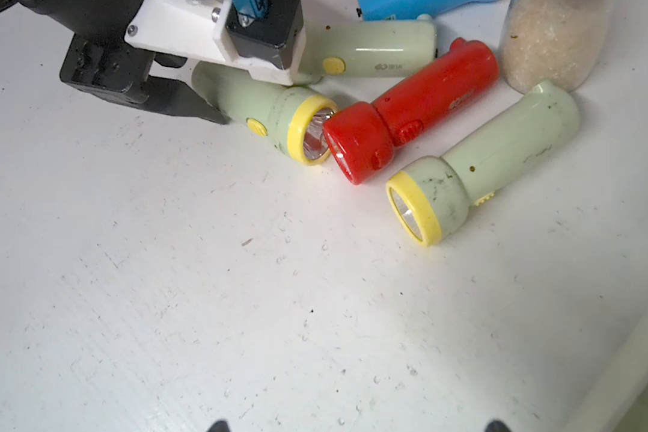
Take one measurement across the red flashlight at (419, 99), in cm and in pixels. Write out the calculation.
Real span ≈ 12.3 cm
Opposite edges: (333, 158), (491, 51)
Span in pixels = √((491 − 333)² + (158 − 51)²) = 191 px
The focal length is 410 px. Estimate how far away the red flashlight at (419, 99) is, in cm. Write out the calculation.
Depth = focal length × real span / span in pixels = 410 × 12.3 / 191 = 26.4 cm
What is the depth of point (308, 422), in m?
0.23
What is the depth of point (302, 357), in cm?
24.8
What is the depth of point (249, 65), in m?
0.23
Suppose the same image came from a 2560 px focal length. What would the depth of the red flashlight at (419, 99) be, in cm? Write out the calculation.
Depth = focal length × real span / span in pixels = 2560 × 12.3 / 191 = 164.9 cm
